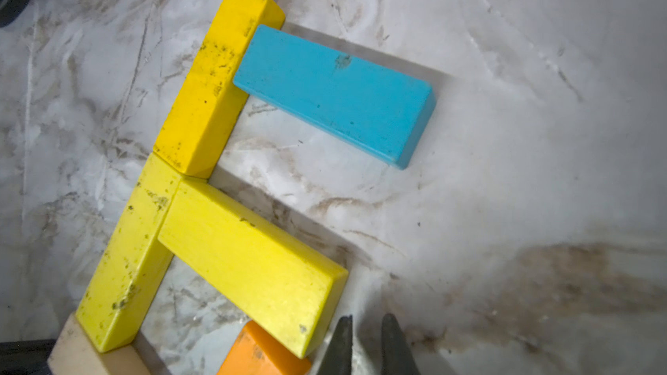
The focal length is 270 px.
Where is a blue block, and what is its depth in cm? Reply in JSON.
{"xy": [361, 101], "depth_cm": 9.9}
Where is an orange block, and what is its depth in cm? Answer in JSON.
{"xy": [259, 374], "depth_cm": 9.8}
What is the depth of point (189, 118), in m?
0.130
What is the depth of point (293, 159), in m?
0.124
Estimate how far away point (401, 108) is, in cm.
9.4
